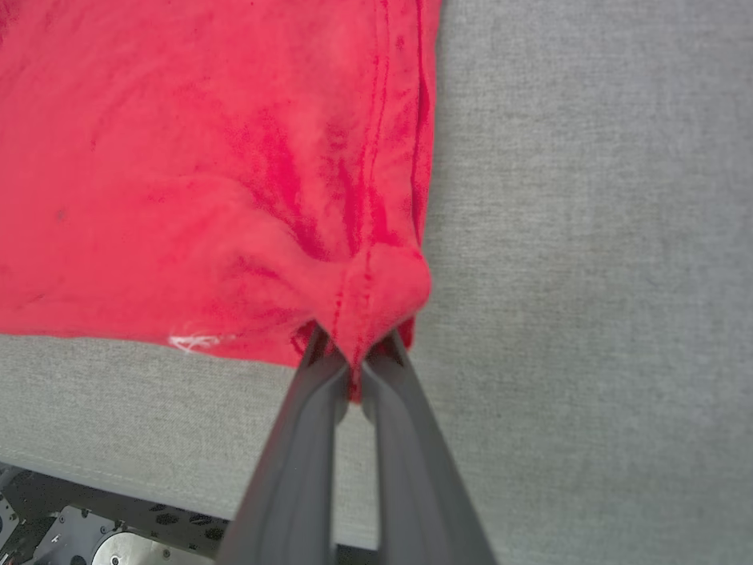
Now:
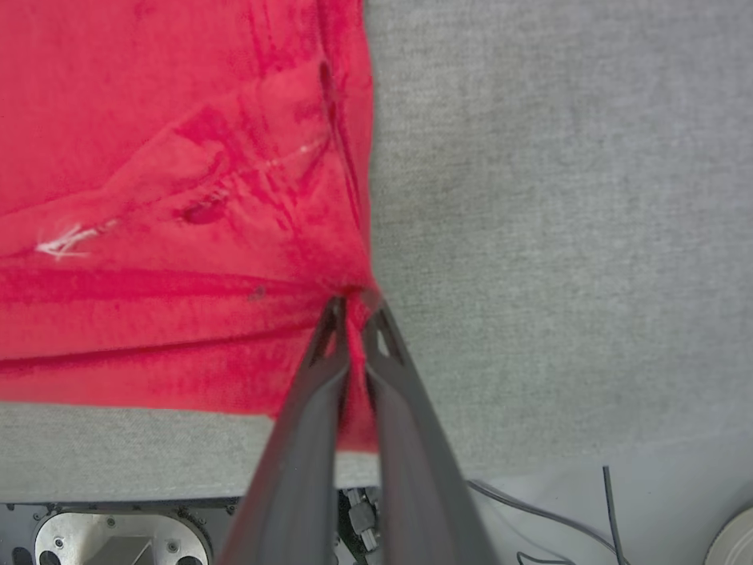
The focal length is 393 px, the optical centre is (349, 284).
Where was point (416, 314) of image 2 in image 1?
[509, 390]
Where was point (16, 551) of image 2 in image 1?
[75, 559]
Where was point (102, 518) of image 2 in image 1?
[160, 547]
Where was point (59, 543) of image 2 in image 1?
[115, 562]
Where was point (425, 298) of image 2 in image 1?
[518, 377]
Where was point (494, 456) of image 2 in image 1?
[568, 545]
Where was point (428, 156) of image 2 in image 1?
[534, 262]
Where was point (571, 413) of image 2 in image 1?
[650, 516]
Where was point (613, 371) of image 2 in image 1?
[695, 481]
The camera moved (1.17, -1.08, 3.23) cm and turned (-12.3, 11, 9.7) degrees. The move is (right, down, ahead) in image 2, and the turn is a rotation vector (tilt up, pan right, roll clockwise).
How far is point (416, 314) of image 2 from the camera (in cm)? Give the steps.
Match in image 1: (509, 390)
Lens distortion: small
Without the rotation = (509, 390) rotated by (12.3, -11, -9.7) degrees = (431, 280)
Disparity in y = 280 - 314 = -34 px
Pixels from centre = 280 - 284 = -4 px
Depth = (focal length × move down - pixels from centre × move ahead) / disparity = (393 × (-1.08) - (-4) × 3.23) / (-34) = (-424.44 - (-12.92)) / (-34) = -411.52 / (-34) = 12.1 cm
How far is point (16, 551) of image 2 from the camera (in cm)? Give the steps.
Match in image 1: (75, 559)
Lens distortion: too large to triangulate
Depth by eye ≈ 39.7 cm
